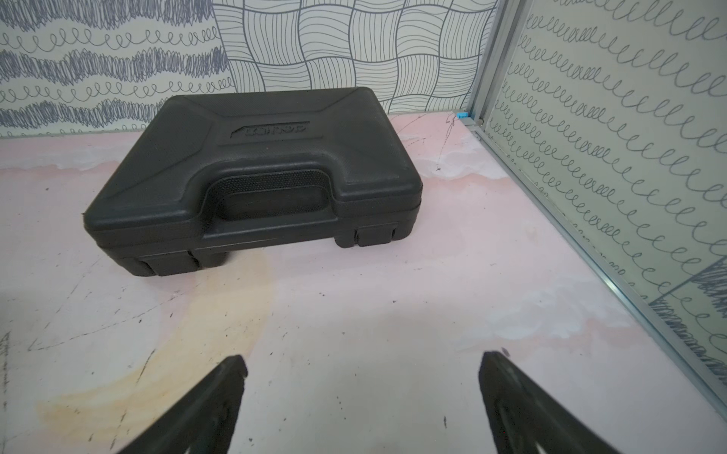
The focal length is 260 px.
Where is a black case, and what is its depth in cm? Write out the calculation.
Location: (243, 171)
Opposite edges: (96, 196), (405, 151)
Span in the image = √((405 - 96)² + (196 - 151)²) = 312 px
Physical span ≈ 23.3 cm
Distance = focal length × physical span / span in the image = 260 × 23.3 / 312 = 19.4 cm
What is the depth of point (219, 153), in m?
0.213
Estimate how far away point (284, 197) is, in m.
0.207
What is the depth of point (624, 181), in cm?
25.5
